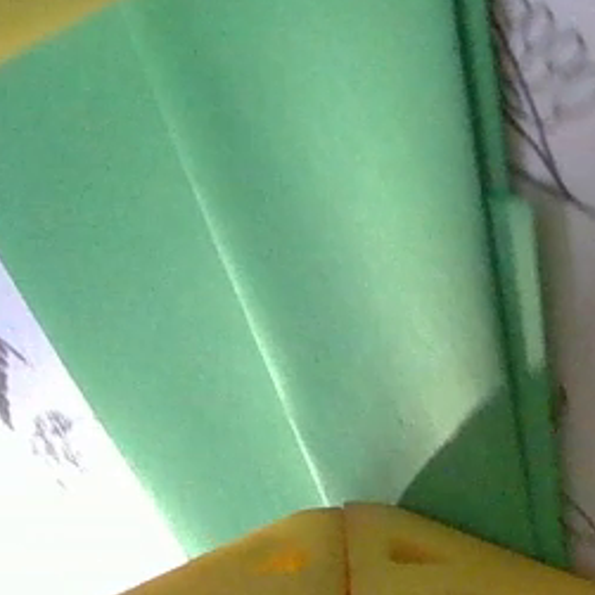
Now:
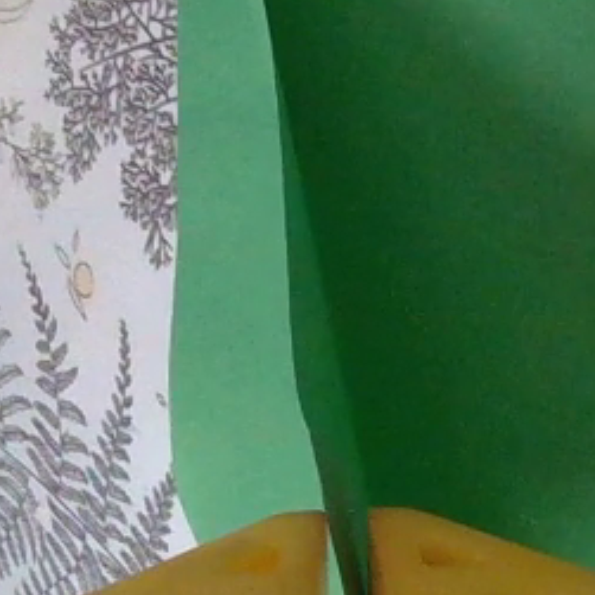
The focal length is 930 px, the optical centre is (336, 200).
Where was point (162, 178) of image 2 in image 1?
out of view
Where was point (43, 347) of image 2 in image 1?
out of view
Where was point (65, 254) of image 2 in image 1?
out of view
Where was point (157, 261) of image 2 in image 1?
out of view
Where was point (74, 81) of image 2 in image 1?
out of view
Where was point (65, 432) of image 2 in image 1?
out of view
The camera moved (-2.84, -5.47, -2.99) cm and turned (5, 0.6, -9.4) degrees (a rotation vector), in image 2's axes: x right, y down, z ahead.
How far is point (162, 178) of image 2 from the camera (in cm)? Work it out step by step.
Same point in image 1: out of view, so can't triangulate
Estimated depth ≈ 17.1 cm
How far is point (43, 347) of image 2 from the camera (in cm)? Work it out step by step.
Same point in image 1: out of view, so can't triangulate
Estimated depth ≈ 20.5 cm
